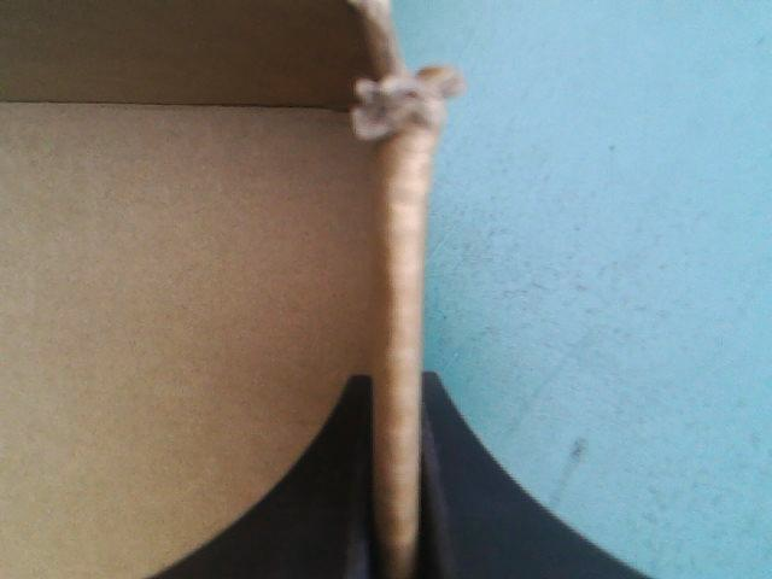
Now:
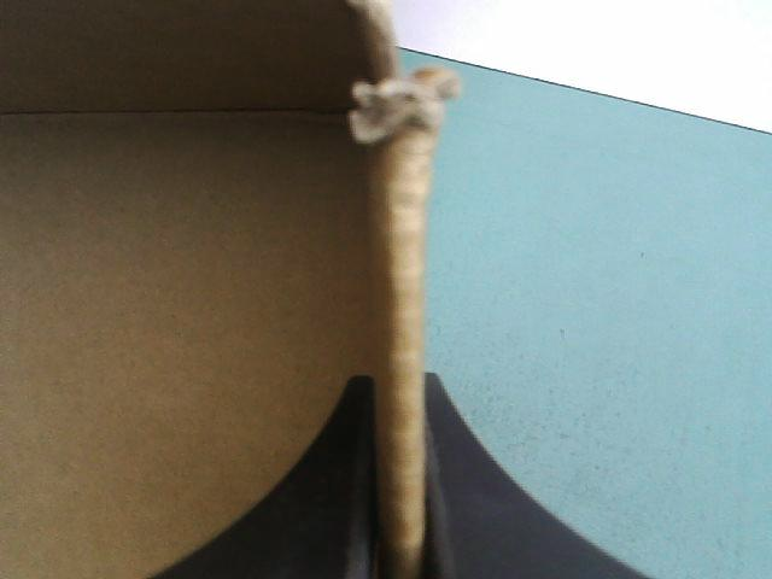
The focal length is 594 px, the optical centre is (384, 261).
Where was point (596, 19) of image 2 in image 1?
out of view
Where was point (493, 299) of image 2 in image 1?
[520, 91]
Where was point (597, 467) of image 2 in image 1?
[619, 331]
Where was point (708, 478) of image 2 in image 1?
[768, 360]
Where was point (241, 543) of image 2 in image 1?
on the gripper
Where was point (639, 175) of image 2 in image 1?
out of view
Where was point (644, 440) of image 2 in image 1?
[692, 304]
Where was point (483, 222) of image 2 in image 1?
out of view
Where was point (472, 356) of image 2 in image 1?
[475, 170]
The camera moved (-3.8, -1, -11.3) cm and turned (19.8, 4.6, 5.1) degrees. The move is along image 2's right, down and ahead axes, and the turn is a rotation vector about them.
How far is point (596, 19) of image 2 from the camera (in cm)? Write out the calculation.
In image 1: out of view, so can't triangulate
Estimated depth ≈ 54.5 cm
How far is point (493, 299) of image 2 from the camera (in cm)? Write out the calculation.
In image 1: (520, 91)
Lens distortion: small
Corrected for the turn = (520, 91) rotated by (-19.8, -4.6, -5.1) degrees = (460, 293)
Disparity in x = 460 - 493 = -33 px
Pixels from centre = 460 - 384 = 76 px
Depth = (focal length * move right - pixels from centre * move ahead) / disparity = (594 * (-3.8) - 76 * (-11.3)) / (-33) = (-2257.2 - (-858.8)) / (-33) = -1398.4 / (-33) = 42.4 cm
